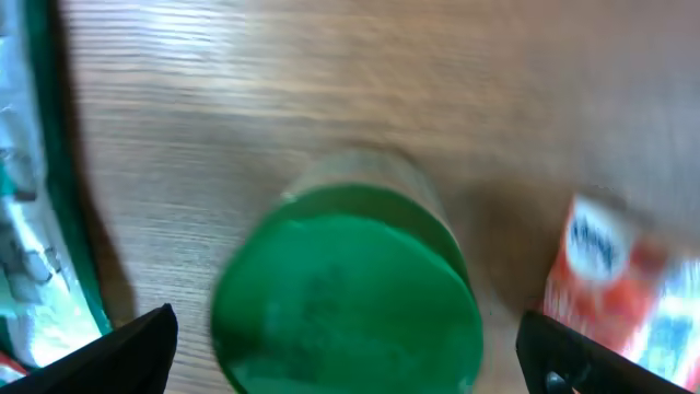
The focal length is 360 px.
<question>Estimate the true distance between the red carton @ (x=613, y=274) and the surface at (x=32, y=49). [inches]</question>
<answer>9.3 in</answer>
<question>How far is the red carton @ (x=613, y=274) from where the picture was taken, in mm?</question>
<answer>115 mm</answer>
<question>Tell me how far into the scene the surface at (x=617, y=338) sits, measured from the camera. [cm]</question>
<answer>11.1 cm</answer>
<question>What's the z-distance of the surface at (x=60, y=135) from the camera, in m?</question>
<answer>0.162 m</answer>
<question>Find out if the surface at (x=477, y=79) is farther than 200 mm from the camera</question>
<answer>no</answer>
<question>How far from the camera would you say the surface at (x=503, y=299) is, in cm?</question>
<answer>16.7 cm</answer>
